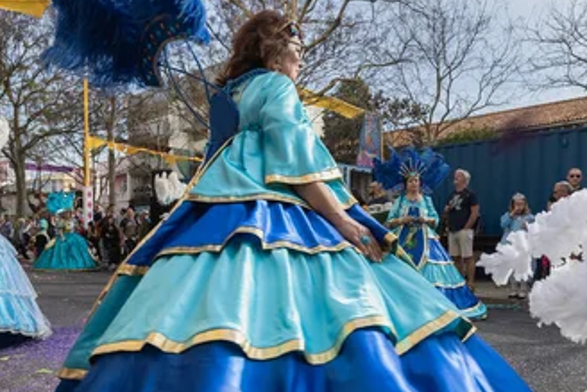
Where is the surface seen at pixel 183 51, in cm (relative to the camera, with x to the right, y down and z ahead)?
(-49, -64, 271)

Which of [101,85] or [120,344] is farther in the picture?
[101,85]

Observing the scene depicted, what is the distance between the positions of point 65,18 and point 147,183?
126ft

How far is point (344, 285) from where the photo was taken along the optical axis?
1.70 metres

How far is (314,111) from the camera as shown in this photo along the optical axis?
1878 cm

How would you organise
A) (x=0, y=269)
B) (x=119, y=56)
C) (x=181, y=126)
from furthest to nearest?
(x=181, y=126) → (x=0, y=269) → (x=119, y=56)

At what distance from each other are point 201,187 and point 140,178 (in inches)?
1619

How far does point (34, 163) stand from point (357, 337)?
86.5 feet

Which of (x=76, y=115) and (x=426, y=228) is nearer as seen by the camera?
(x=426, y=228)

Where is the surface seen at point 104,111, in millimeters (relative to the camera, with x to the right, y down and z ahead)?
(-6963, -3063, 22149)

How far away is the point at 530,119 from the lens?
2121 cm

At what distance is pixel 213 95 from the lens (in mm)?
2404

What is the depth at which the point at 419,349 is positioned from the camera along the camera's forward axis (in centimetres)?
162

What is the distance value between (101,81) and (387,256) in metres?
1.57

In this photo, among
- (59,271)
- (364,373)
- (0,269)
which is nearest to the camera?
(364,373)

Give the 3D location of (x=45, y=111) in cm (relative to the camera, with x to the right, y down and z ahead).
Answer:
(-868, -291, 2099)

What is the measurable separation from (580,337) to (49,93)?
2153cm

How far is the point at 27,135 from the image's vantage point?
2301 cm

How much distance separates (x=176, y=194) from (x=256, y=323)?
487 inches

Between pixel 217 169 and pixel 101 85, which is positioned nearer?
pixel 217 169

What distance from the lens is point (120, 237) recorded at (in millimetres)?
16074

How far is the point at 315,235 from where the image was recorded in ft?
6.07

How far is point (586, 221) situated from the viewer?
2384mm
